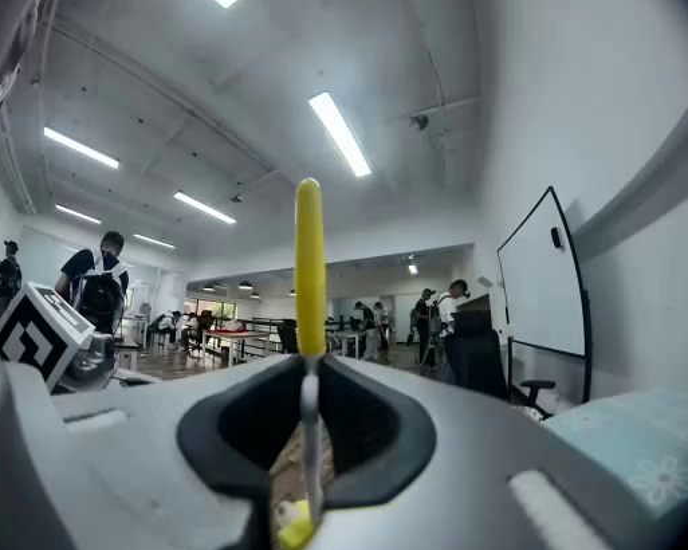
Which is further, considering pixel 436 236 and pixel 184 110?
pixel 436 236

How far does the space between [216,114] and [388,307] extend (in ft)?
20.309

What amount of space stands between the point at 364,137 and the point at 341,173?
35.83 inches

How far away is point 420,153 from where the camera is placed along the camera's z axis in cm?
268.0

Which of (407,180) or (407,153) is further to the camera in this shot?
(407,180)

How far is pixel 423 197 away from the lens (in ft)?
11.333

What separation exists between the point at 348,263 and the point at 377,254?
0.667m

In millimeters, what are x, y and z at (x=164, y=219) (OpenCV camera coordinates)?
(-5213, -1548, 4399)

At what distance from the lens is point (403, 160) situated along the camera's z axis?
111.18 inches

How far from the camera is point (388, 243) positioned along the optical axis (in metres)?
3.570

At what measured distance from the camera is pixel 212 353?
4.539 m

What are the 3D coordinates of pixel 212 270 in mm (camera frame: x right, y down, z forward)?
(-3932, -79, 5328)

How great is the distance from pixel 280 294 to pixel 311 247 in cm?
644.5

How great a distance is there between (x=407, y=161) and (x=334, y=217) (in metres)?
1.798

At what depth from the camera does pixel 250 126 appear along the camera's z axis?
216.3 centimetres

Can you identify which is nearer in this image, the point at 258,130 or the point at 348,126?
the point at 348,126

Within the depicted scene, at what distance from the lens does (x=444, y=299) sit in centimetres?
249.2

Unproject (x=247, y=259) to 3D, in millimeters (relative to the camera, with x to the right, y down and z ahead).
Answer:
(-2469, -370, 4812)

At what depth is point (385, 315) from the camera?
622.0cm

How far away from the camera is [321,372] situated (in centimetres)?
10.5

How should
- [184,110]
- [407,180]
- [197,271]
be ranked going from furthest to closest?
[197,271], [407,180], [184,110]

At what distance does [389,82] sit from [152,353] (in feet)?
22.666

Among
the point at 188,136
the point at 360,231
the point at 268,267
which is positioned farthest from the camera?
the point at 268,267
